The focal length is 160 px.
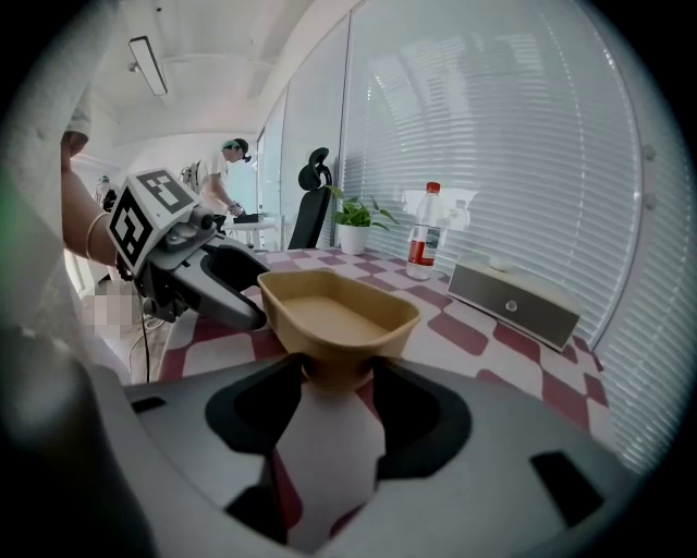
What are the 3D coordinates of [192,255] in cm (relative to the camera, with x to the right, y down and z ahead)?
(-14.9, -2.2, 13.0)

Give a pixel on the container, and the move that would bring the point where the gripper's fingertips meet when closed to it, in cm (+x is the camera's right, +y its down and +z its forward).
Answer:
(332, 311), offset (-0.2, -1.8, 6.4)

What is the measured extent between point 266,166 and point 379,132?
2.195 m

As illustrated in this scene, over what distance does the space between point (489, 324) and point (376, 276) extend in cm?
24.8

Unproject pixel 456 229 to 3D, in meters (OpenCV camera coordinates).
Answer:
(0.341, -0.142, 0.417)

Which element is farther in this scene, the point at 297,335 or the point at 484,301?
the point at 484,301

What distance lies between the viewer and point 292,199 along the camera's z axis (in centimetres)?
137.6

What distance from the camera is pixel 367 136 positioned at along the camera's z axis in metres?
0.594

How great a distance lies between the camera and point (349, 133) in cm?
67.1

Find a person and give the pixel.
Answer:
(215, 174)

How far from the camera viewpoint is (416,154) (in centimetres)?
45.6

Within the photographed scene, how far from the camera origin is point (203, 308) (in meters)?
0.119

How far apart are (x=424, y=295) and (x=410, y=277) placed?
9.8 centimetres

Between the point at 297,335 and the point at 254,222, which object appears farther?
the point at 254,222

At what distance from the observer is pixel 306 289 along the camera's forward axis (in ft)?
0.624

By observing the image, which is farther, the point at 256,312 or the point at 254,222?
the point at 254,222

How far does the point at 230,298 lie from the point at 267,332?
69mm

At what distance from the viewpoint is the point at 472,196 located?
359 millimetres

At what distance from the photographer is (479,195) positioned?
34.1cm
